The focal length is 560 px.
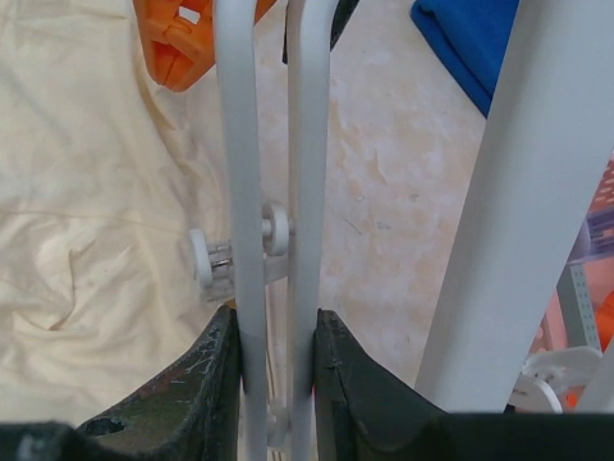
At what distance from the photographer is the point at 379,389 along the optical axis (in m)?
0.090

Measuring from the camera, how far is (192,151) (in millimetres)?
325

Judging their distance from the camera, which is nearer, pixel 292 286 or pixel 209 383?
pixel 209 383

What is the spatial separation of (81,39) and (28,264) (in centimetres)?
14.1

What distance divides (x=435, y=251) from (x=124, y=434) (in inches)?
13.81

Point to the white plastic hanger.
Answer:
(555,153)

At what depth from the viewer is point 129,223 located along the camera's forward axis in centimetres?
30.7

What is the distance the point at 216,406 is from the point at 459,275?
0.213 feet

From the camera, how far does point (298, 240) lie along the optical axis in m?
0.112

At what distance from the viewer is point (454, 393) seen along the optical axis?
14.3 centimetres

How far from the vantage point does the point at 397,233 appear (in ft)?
1.277

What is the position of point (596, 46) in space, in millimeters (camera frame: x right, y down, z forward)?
(52, -33, 99)

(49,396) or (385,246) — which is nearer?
(49,396)

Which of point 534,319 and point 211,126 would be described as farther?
point 211,126

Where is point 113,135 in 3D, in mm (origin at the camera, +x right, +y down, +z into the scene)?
(-112, -55, 319)

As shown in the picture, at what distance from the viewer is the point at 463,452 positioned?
0.038m

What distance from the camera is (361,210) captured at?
1.251 ft

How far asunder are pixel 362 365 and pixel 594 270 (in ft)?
1.392
